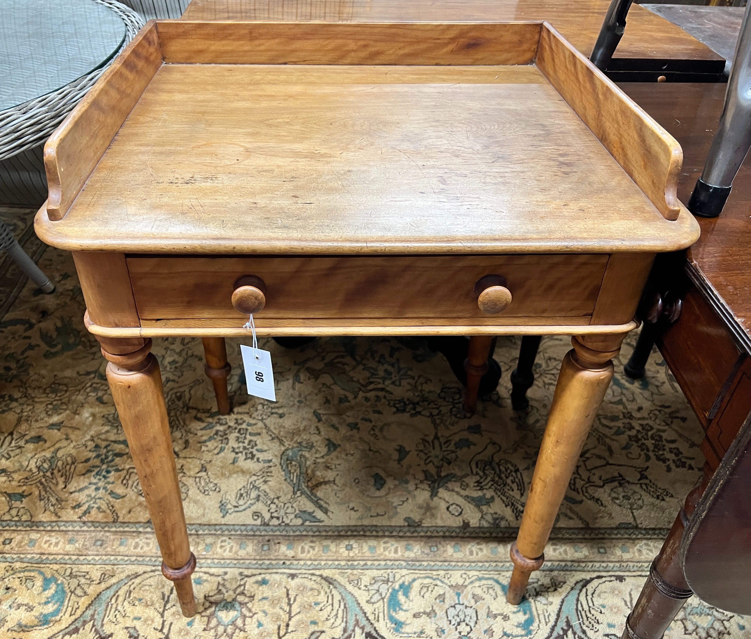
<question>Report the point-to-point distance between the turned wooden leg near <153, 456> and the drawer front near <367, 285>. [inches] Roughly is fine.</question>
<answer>roughly 16 inches</answer>
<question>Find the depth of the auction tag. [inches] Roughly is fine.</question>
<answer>roughly 45 inches</answer>
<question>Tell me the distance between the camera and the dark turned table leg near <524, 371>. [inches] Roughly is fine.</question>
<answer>roughly 71 inches</answer>
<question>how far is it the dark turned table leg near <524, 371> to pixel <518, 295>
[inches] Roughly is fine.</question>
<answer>roughly 29 inches</answer>
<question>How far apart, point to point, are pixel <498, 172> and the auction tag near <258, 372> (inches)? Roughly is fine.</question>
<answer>roughly 16 inches</answer>
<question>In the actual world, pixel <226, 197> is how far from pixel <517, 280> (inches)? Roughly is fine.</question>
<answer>roughly 14 inches</answer>
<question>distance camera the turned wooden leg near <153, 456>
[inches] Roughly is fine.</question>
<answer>roughly 48 inches</answer>
